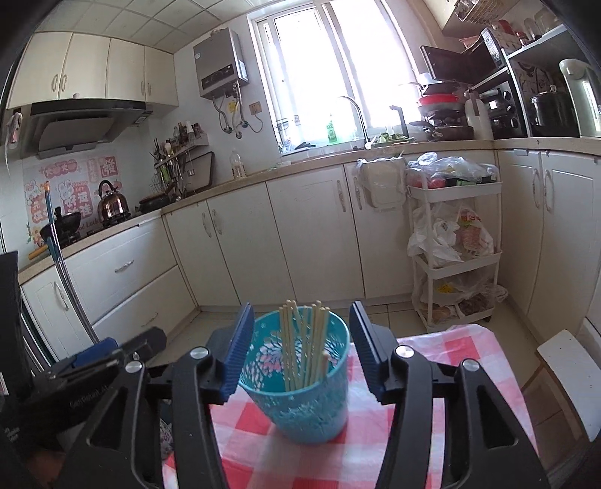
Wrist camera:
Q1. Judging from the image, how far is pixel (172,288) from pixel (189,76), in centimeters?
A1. 175

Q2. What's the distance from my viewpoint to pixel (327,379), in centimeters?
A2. 17

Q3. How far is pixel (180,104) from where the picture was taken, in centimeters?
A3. 149

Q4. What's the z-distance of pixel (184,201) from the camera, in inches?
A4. 47

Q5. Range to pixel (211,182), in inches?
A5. 63

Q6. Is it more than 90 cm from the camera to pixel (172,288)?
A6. Yes

